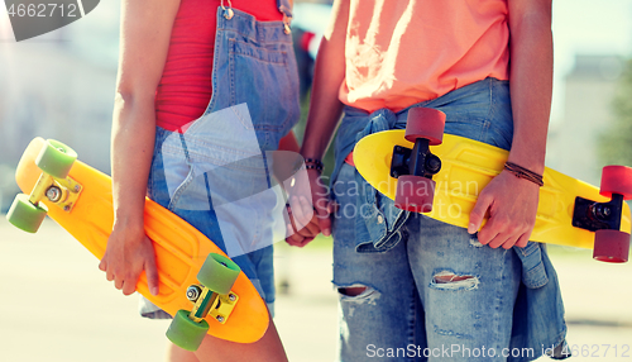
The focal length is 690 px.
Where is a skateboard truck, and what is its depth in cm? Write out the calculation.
Position in the image: (417, 161)
Opposite edges: (410, 210), (426, 108)
Apparent span = √((426 − 410)² + (210 − 108)²) = 103 px
Real span ≈ 16.6 cm
Distance = focal length × real span ÷ apparent span = 690 × 16.6 ÷ 103 = 111.2 cm
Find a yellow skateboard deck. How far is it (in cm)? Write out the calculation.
Position in the image: (164, 239)
Opposite edges: (23, 156), (266, 328)
Apparent span = √((266 − 23)² + (328 − 156)²) = 298 px
Real span ≈ 54.4 cm
Distance = focal length × real span ÷ apparent span = 690 × 54.4 ÷ 298 = 126.0 cm
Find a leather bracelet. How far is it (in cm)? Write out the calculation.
Position in the image: (523, 174)
Opposite edges: (504, 163), (544, 182)
Apparent span = √((544 − 504)² + (182 − 163)²) = 44 px
Real span ≈ 7.2 cm
Distance = focal length × real span ÷ apparent span = 690 × 7.2 ÷ 44 = 112.9 cm
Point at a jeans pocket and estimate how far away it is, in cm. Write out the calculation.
Position in the image: (266, 87)
Opposite edges: (252, 42), (276, 146)
Apparent span = √((276 − 252)² + (146 − 42)²) = 107 px
Real span ≈ 20.9 cm
Distance = focal length × real span ÷ apparent span = 690 × 20.9 ÷ 107 = 134.8 cm
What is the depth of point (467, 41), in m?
1.204
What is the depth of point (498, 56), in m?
1.215
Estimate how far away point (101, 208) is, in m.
1.323
